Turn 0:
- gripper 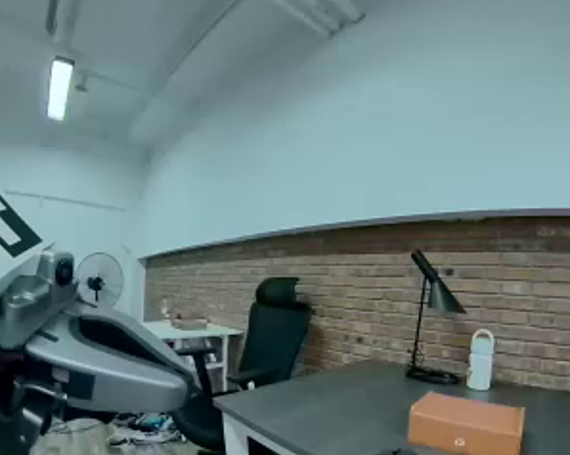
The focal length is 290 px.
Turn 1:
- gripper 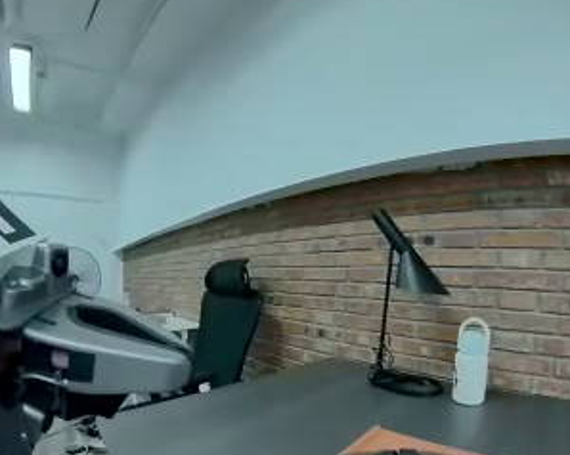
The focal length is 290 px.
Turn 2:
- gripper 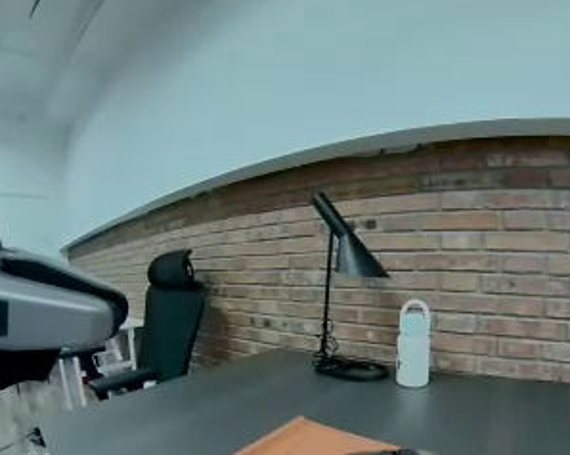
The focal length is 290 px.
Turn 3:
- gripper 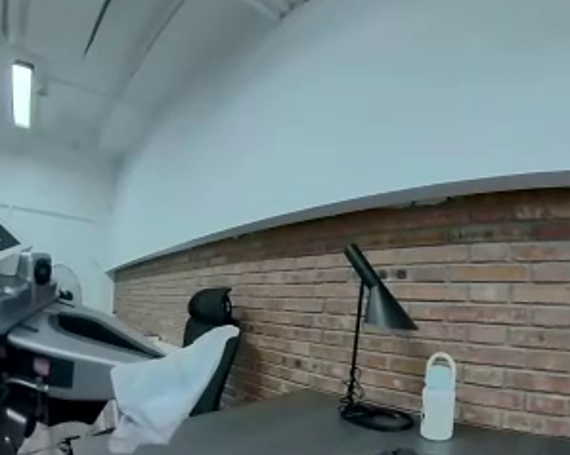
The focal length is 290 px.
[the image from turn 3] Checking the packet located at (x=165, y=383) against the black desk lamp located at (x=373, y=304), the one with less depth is the packet.
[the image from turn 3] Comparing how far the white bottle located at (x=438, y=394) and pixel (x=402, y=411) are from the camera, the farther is pixel (x=402, y=411).
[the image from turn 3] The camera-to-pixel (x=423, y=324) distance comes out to 30.2 inches.
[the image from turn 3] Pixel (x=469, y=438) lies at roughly 18.8 inches from the camera.
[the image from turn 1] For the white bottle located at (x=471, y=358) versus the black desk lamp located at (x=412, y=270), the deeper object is the black desk lamp.
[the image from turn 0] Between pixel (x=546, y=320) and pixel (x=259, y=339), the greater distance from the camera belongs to pixel (x=259, y=339).
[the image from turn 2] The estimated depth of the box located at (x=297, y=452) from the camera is 11.5 inches.
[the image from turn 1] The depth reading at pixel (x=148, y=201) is 115.8 inches.
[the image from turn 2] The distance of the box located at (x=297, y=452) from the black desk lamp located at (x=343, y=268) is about 20.3 inches.
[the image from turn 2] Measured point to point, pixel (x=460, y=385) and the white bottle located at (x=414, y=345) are 6.7 inches apart.
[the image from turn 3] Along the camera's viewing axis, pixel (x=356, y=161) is 38.4 inches out.
